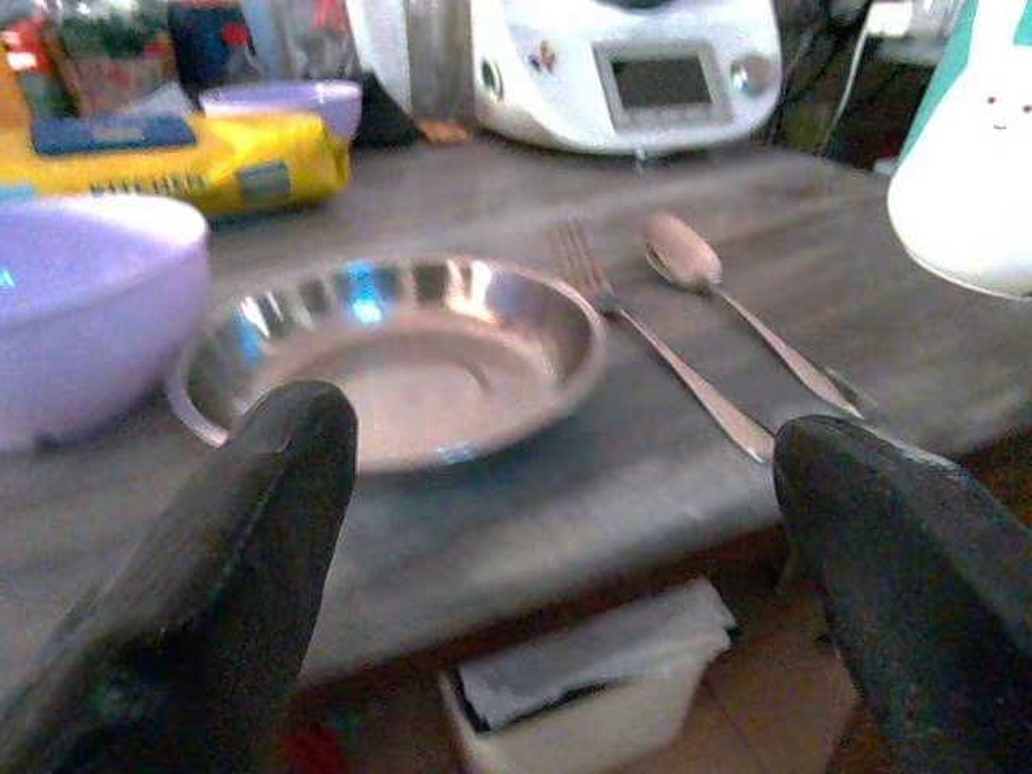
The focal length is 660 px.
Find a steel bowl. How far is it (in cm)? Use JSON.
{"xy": [457, 353], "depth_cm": 28.1}
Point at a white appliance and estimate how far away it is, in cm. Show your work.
Location: (592, 76)
Edges: (474, 78), (779, 78)
Apparent span = 779 - 474 = 305 px
Physical span ≈ 28.3 cm
Depth = focal length · physical span / apparent span = 660 · 28.3 / 305 = 61.2 cm
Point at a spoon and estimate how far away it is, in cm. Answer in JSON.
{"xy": [682, 257], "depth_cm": 35.4}
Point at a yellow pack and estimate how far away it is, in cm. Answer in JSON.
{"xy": [249, 162], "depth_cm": 43.7}
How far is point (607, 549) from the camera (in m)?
0.210
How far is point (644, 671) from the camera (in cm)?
73.0
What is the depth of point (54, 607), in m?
0.184
